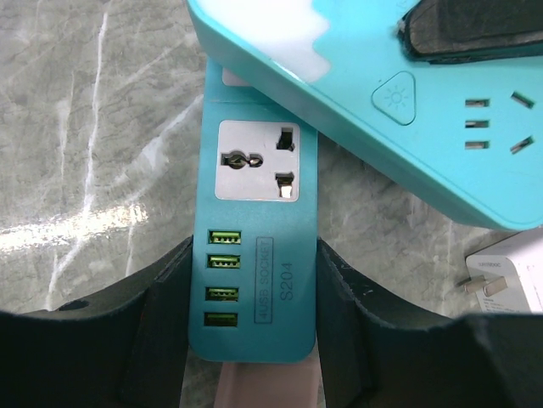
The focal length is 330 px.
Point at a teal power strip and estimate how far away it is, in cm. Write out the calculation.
Location: (253, 289)
Edges: (196, 210), (316, 215)
Apparent size = sqrt((316 - 196)^2 + (215 - 210)^2) = 120 px
True size: about 4.7 cm
Distance = focal length * true size / apparent size = 330 * 4.7 / 120 = 12.9 cm
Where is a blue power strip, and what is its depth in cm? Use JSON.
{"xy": [453, 132], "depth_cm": 9.9}
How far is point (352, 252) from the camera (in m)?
0.18
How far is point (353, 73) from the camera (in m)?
0.10
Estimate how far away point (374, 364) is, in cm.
6.2
